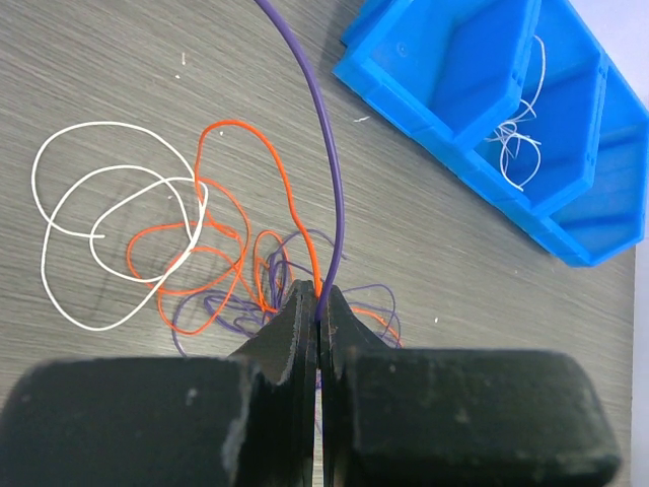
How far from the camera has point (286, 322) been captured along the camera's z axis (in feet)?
0.334

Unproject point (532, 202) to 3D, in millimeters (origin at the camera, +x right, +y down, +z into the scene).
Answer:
(255, -53, 486)

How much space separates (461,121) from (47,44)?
0.368 meters

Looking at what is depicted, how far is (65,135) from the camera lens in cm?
27.9

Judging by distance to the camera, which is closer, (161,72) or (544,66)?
(161,72)

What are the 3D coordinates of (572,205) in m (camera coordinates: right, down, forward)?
(0.380, -0.062, 0.607)

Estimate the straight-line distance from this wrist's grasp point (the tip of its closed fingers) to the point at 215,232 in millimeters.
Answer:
203

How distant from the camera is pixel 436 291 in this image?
1.510ft

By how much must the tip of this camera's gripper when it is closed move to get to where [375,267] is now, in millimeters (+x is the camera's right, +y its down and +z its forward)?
(56, 4, 267)

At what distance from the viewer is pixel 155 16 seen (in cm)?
32.0

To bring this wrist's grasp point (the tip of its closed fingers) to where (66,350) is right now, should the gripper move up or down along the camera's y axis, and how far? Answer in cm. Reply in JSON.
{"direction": "down", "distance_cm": 5.3}

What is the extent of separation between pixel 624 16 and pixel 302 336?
2.692 feet

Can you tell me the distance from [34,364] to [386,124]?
0.384m

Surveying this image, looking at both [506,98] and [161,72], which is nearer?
[161,72]

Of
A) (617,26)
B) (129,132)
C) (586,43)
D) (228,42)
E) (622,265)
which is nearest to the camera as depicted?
(129,132)

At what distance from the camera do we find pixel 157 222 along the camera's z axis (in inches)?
12.06

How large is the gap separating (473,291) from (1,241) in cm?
46.4

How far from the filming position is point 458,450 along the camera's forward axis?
3.0 centimetres

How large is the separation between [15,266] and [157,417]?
0.968 ft

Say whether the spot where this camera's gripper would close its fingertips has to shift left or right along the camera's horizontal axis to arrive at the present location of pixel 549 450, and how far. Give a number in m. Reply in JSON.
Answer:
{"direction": "right", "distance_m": 0.020}

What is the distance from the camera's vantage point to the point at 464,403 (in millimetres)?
32

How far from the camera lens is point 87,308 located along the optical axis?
276 mm

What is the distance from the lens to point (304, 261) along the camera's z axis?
0.372m

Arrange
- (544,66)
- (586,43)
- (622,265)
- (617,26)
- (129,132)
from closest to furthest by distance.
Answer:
(129,132) < (586,43) < (544,66) < (617,26) < (622,265)

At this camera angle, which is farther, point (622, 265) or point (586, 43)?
point (622, 265)

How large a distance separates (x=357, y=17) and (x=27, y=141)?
31.4 cm

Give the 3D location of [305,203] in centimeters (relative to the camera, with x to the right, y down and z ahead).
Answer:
(-1.9, -4.0, 37.9)
